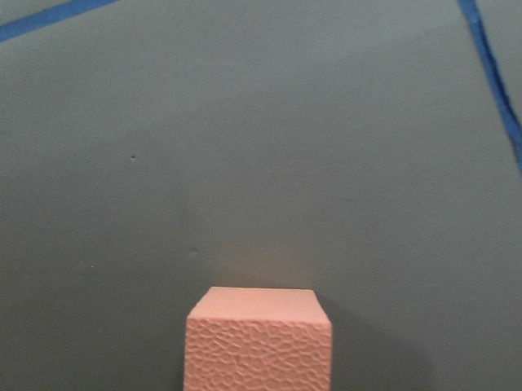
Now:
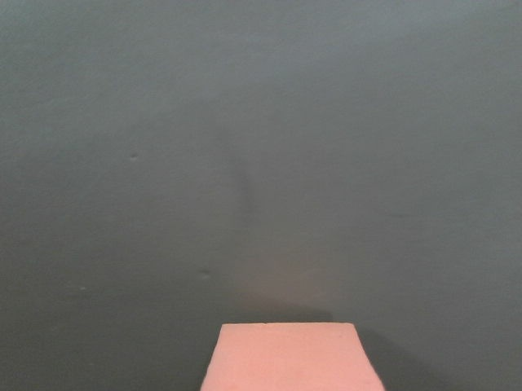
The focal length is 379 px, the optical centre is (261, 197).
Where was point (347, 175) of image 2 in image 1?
[305, 166]
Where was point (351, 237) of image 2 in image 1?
[311, 216]
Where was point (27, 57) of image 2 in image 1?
[44, 80]
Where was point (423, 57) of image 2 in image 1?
[361, 71]
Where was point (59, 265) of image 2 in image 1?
[72, 248]
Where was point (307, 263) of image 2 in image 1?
[276, 239]
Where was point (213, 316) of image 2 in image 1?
[199, 287]
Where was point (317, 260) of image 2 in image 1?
[284, 236]
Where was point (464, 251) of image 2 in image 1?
[402, 224]
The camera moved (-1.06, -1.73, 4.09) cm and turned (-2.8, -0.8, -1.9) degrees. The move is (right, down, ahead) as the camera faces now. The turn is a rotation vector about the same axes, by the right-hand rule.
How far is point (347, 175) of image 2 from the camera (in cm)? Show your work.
Match in image 1: (305, 166)
Lens distortion: small
With the camera's turn undone = (305, 166) rotated by (2.8, 0.8, 1.9) degrees = (312, 149)
Disparity in x = 312 − 347 = -35 px
Pixels from centre = 312 − 261 = 51 px
Depth = (focal length × move right − pixels from centre × move ahead) ÷ disparity = (379 × (-1.06) − 51 × 4.09) ÷ (-35) = (-401.74 − 208.59) ÷ (-35) = -610.33 ÷ (-35) = 17.4 cm
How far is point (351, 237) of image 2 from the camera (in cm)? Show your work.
Match in image 1: (311, 216)
Lens distortion: small
With the camera's turn undone = (311, 216) rotated by (2.8, 0.8, 1.9) degrees = (316, 199)
Disparity in y = 199 − 237 = -38 px
Pixels from centre = 199 − 197 = 2 px
Depth = (focal length × move down − pixels from centre × move ahead) ÷ disparity = (379 × (-1.73) − 2 × 4.09) ÷ (-38) = (-655.67 − 8.18) ÷ (-38) = -663.85 ÷ (-38) = 17.5 cm
